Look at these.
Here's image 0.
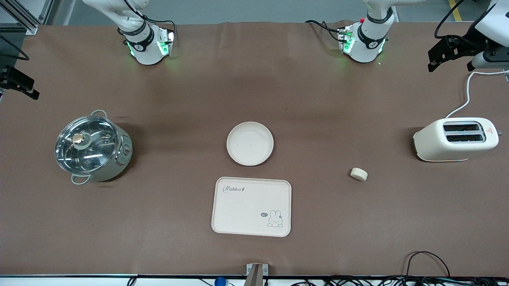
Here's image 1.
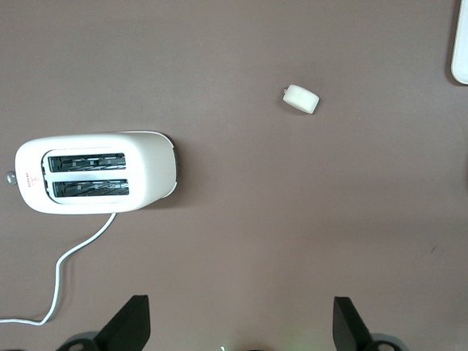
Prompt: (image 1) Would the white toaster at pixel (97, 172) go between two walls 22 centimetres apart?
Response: yes

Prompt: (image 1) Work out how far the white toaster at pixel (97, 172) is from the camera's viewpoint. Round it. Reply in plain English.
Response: Along the camera's viewing axis, the white toaster at pixel (97, 172) is 51 centimetres out.

